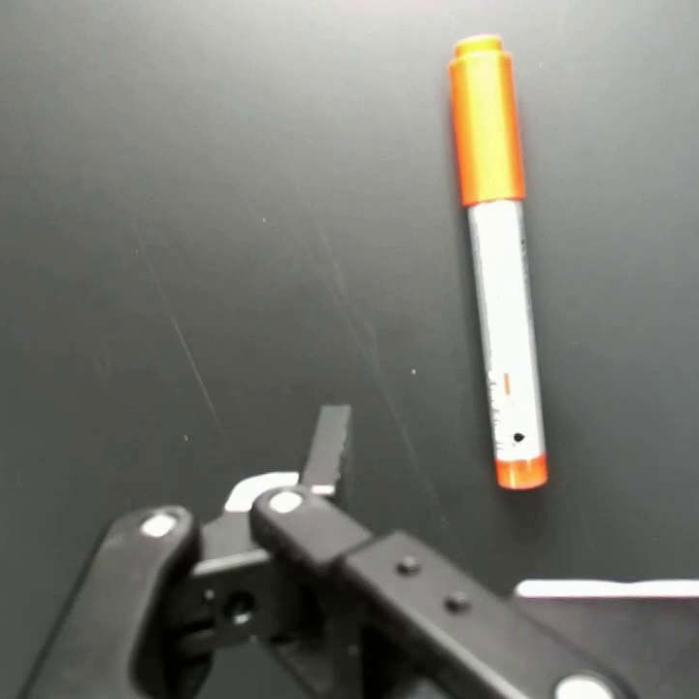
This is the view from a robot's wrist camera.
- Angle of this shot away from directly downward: 10 degrees
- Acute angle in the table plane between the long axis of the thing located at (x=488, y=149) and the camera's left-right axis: 83 degrees
